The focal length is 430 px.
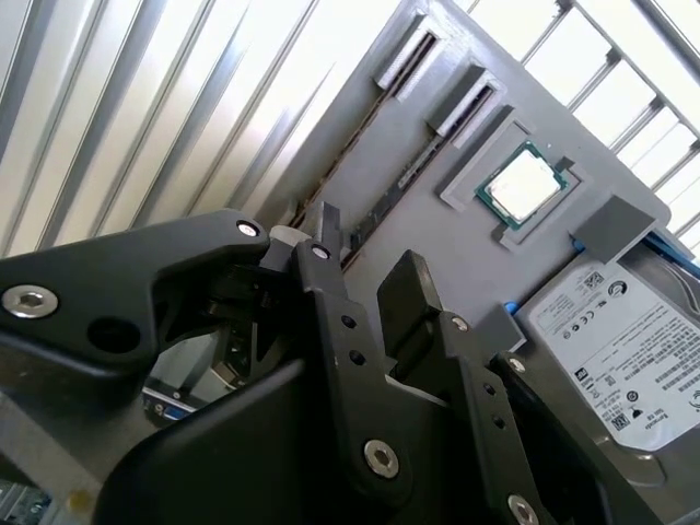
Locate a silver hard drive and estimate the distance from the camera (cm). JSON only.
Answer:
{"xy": [623, 339], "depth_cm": 21.1}

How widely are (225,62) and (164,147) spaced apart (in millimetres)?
56

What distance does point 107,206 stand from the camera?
0.25 metres

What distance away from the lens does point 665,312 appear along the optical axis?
201 millimetres

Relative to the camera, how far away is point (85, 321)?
62 mm

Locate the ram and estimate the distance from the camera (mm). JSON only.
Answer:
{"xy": [421, 164], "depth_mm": 218}

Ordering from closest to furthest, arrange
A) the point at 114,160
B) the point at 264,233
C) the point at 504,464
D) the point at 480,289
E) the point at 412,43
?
the point at 504,464, the point at 264,233, the point at 412,43, the point at 114,160, the point at 480,289

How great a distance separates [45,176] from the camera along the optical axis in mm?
237

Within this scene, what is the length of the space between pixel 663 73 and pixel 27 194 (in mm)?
353

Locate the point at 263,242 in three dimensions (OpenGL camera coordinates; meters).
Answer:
(-0.021, 0.005, -0.105)

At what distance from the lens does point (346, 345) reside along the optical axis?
8.1 centimetres

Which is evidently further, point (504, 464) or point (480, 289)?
point (480, 289)

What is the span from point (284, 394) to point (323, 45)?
7.38 inches

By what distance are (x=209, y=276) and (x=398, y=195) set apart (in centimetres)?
14.4

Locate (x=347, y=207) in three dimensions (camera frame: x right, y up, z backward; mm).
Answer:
(-1, 31, -245)

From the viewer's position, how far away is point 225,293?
0.341 feet

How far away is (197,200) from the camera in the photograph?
0.806 feet

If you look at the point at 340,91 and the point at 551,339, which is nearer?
the point at 340,91

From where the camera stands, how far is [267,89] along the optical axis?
0.718ft
